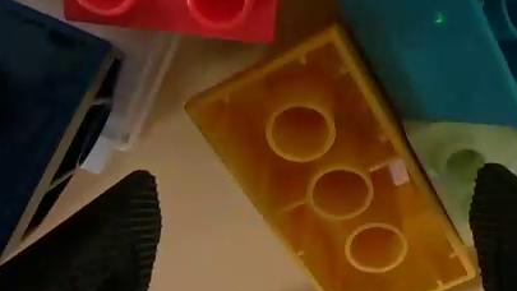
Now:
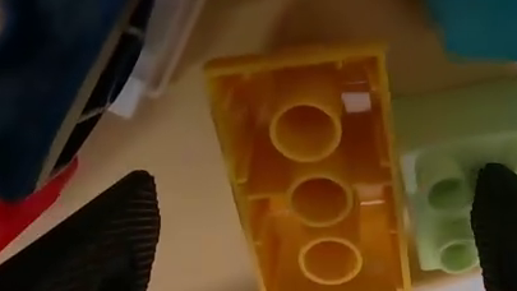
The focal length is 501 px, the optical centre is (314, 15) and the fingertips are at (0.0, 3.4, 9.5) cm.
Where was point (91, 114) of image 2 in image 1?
[62, 178]
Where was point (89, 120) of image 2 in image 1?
[60, 185]
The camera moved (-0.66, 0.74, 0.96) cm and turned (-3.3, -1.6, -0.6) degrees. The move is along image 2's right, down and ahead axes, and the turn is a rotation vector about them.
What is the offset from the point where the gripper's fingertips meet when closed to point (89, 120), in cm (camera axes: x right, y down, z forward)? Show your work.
Same point in image 1: (60, 185)
Lens distortion: small
With the camera's turn undone = (60, 185) rotated by (3.3, 1.6, 0.6) degrees = (80, 149)
Parallax in y = 149 - 120 = 29 px
Pixels from centre = 149 - 15 = 134 px
Depth = (focal length × move down - pixels from centre × move ahead) / parallax = (501 × 0.74 - 134 × 0.96) / 29 = (370.74 - 128.64) / 29 = 242.1 / 29 = 8.3 cm
Right of the camera = (x - centre x) × depth / focal length = (89 - 314) × 8.3 / 501 = -3.7 cm
Down from the camera = (y - centre y) × depth / focal length = (120 - 15) × 8.3 / 501 = 1.7 cm
From the fingertips = (right, down, depth) - fingertips = (-3.7, 1.7, 8.3) - (0.0, 3.4, 9.5) = (-3.7, -1.7, -1.2) cm
Between the fingers? no
